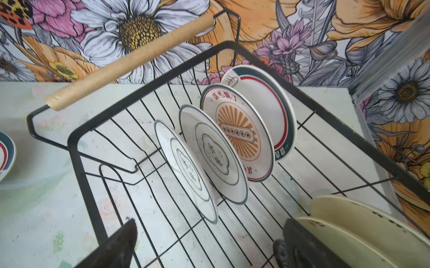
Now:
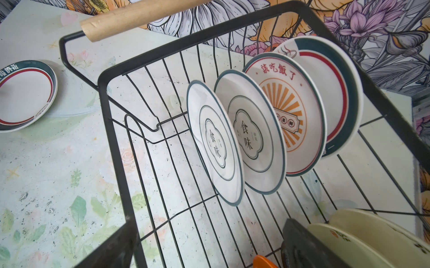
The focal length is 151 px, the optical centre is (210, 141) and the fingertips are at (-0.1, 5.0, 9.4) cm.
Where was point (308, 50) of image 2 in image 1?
[245, 75]
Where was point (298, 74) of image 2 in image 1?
[237, 96]
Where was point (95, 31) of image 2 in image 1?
[59, 102]
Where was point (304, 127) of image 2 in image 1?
[258, 136]
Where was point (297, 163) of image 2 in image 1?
[263, 168]
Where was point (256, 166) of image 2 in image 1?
[230, 180]
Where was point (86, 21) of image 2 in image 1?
[50, 96]
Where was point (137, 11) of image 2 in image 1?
[94, 79]
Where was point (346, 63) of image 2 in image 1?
[271, 80]
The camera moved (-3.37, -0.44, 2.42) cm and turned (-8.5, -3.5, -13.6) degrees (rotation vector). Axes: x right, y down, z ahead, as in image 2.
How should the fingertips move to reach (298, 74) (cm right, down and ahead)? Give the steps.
In image 1: (237, 96)
Lens distortion: small
With the camera's turn undone = (237, 96) rotated by (8.5, 3.5, 13.6) degrees = (262, 79)
Disparity in x = 262 - 298 = -36 px
Pixels from centre = 262 - 210 = 52 px
Depth = (focal length · move right - pixels from centre · move ahead) / disparity = (151 · (-3.37) - 52 · 2.42) / (-36) = (-508.87 - 125.84) / (-36) = -634.71 / (-36) = 17.6 cm
Right of the camera ≈ 10.3 cm
Down from the camera ≈ -7.5 cm
From the fingertips = (right, down, depth) - fingertips = (10.3, -7.5, 17.6) - (-0.1, 5.0, 9.4) = (10.4, -12.5, 8.2) cm
Between the fingers? no
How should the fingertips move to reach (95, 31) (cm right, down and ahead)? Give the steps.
In image 1: (59, 102)
Lens distortion: small, but non-square pixels can throw off triangulation
Depth by eye ≈ 15.4 cm
Right of the camera ≈ -11.7 cm
Down from the camera ≈ -10.6 cm
From the fingertips = (right, down, depth) - fingertips = (-11.7, -10.6, 15.4) - (-0.1, 5.0, 9.4) = (-11.6, -15.6, 6.0) cm
Between the fingers? no
